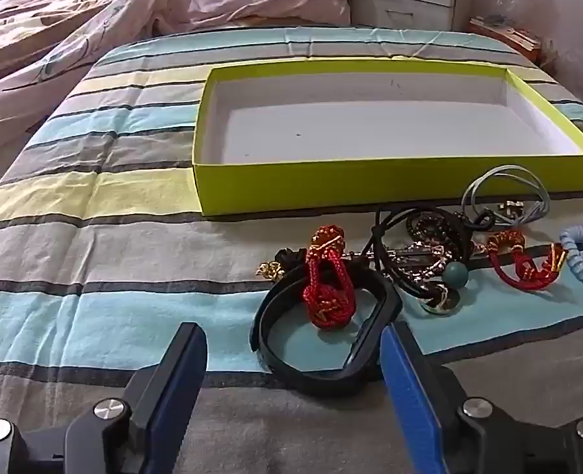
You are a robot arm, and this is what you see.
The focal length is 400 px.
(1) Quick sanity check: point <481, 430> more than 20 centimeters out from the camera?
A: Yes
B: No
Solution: B: No
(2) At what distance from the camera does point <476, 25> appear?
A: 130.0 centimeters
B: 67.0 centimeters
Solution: A: 130.0 centimeters
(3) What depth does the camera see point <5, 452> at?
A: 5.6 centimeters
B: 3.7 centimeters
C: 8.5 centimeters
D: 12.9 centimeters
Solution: A: 5.6 centimeters
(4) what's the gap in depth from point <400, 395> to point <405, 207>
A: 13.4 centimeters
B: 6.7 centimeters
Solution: A: 13.4 centimeters
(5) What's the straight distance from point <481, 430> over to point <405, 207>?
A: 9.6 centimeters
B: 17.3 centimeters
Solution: B: 17.3 centimeters
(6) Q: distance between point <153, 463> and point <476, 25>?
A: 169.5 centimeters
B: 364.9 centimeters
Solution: A: 169.5 centimeters
